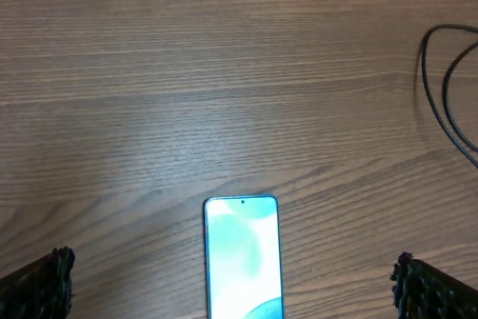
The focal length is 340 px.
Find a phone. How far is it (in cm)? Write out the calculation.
Pixel: (246, 308)
Edges: (206, 270), (280, 267)
Apparent span = √((280 - 206)² + (270 - 267)²) = 74 px
Actual span ≈ 7.4 cm
Distance from the camera = focal length · actual span / apparent span = 340 · 7.4 / 74 = 34.0 cm
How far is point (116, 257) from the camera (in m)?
0.306
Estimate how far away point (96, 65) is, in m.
0.320
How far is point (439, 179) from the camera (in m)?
0.424
